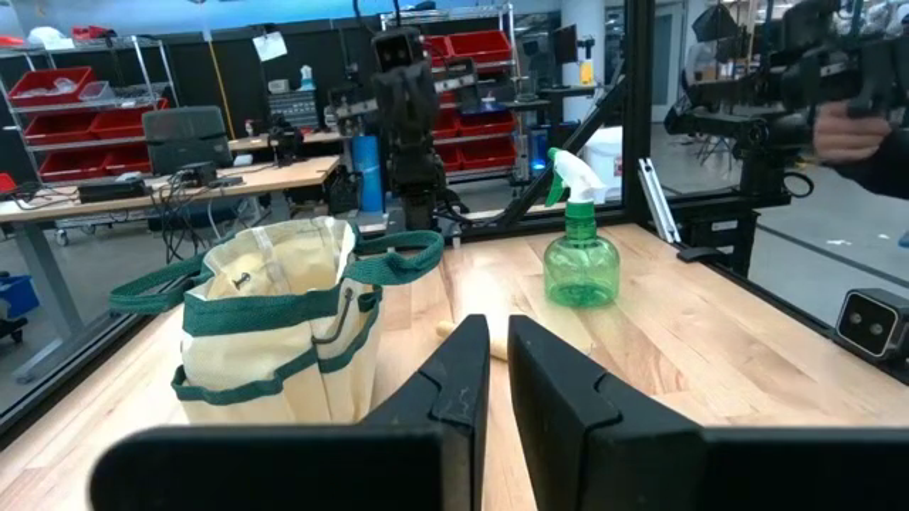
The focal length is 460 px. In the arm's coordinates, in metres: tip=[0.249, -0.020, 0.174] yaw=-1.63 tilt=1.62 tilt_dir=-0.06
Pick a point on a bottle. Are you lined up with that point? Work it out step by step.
Bottle: pixel (583, 254)
Spot straight below the gripper: below the image
Gap right in the image ≈ 0.116 m
Gap up in the image ≈ 0.382 m
Image right, in the arm's axes = (cos(yaw), sin(yaw)) = (cos(-1.63), sin(-1.63)) = (-0.059, -0.998)
Image up, in the arm's axes = (-sin(yaw), cos(yaw)) = (0.998, -0.059)
Move = gap right × image right + gap up × image up = 0.116 × (-0.059, -0.998) + 0.382 × (0.998, -0.059) = (0.374, -0.138) m
Target = tip + move = (0.249, -0.020) + (0.374, -0.138) = (0.623, -0.158) m
Length of the move = √(0.374² + (-0.138)²) = 0.399 m
Lined up (within 0.02 m)? 0.399 ≥ 0.02, so no
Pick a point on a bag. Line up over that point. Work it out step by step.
Bag: pixel (281, 298)
Spot straight below the gripper: below the image
Gap right in the image ≈ -0.114 m
Gap up in the image ≈ 0.141 m
Image right, in the arm's axes = (cos(yaw), sin(yaw)) = (cos(-1.63), sin(-1.63)) = (-0.059, -0.998)
Image up, in the arm's axes = (-sin(yaw), cos(yaw)) = (0.998, -0.059)
Move = gap right × image right + gap up × image up = -0.114 × (-0.059, -0.998) + 0.141 × (0.998, -0.059) = (0.147, 0.105) m
Target = tip + move = (0.249, -0.020) + (0.147, 0.105) = (0.396, 0.085) m
Length of the move = √(0.147² + 0.105²) = 0.181 m
Lined up before the move (within 0.02 m)? 0.181 ≥ 0.02, so no
